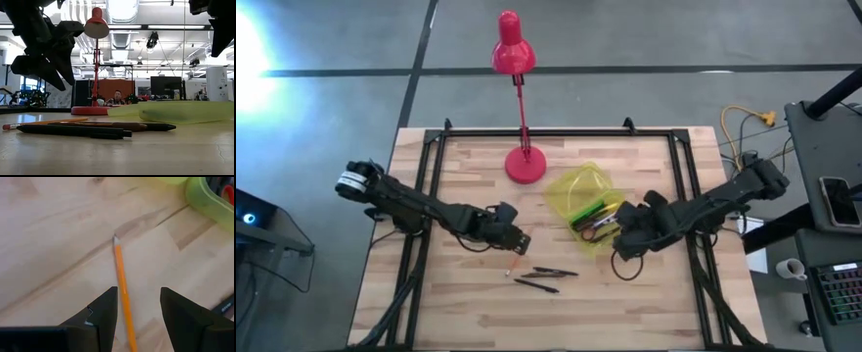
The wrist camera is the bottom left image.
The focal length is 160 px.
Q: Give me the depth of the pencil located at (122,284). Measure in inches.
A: 7.0 inches
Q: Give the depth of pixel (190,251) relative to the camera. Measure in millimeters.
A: 208 millimeters
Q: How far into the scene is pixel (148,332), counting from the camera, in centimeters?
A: 17.8 centimeters
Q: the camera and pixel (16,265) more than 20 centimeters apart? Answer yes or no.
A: no
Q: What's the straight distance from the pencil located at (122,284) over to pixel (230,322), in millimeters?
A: 124 millimeters
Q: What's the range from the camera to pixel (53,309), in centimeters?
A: 15.7 centimeters
